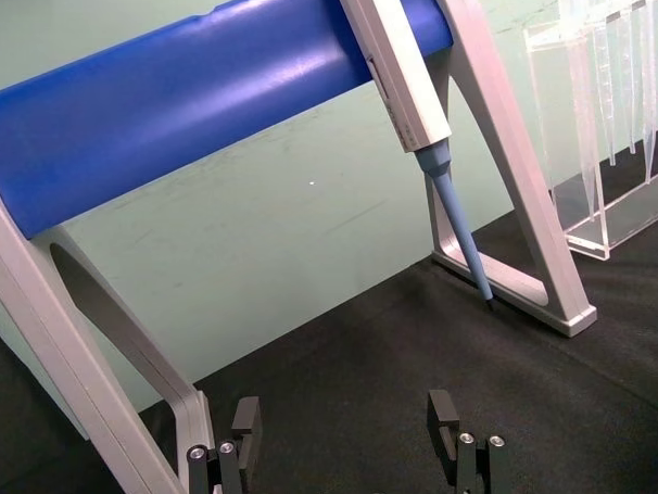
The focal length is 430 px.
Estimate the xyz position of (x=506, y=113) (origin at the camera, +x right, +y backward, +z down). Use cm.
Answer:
(11.1, -26.6, -8.4)

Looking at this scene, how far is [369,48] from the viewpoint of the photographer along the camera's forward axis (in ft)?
0.751

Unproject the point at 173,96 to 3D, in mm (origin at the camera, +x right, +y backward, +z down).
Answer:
(-83, -226, -81)

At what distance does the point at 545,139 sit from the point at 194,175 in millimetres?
482

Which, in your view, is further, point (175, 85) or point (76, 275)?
point (76, 275)

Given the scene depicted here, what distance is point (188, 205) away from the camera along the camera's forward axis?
65.6cm

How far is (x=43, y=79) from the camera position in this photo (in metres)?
0.211

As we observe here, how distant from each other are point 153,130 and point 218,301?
1.735 ft

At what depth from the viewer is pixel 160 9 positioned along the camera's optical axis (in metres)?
0.563

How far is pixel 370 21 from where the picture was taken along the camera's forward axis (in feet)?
0.722

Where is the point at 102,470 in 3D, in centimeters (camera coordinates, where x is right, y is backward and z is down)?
(-20.1, -37.9, 19.9)

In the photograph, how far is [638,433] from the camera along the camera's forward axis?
229 millimetres

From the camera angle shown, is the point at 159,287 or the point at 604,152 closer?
the point at 604,152

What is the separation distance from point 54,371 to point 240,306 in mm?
528

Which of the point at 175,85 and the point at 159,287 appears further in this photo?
the point at 159,287

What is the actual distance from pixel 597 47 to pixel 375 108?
415 millimetres

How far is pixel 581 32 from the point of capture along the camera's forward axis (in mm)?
297

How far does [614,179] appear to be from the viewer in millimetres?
439

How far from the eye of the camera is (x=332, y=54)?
24.3 cm

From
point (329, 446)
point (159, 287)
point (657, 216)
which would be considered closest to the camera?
point (329, 446)

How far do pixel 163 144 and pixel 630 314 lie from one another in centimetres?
32.2

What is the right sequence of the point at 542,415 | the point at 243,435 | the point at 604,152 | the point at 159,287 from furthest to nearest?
1. the point at 159,287
2. the point at 604,152
3. the point at 542,415
4. the point at 243,435

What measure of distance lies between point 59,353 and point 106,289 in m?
0.081
